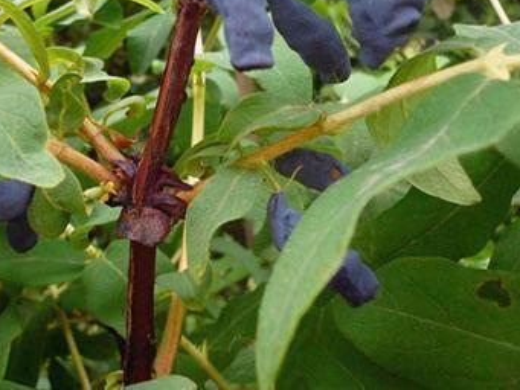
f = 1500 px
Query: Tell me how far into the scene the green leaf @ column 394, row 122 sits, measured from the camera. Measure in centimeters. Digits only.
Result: 21.8
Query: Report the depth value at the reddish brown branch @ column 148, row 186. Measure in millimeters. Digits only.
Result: 217
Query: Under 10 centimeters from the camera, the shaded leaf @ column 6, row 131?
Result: no
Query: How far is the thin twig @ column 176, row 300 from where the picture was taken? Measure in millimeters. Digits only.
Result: 239
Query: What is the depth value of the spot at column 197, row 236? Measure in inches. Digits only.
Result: 8.1
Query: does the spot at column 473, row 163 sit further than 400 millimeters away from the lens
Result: no
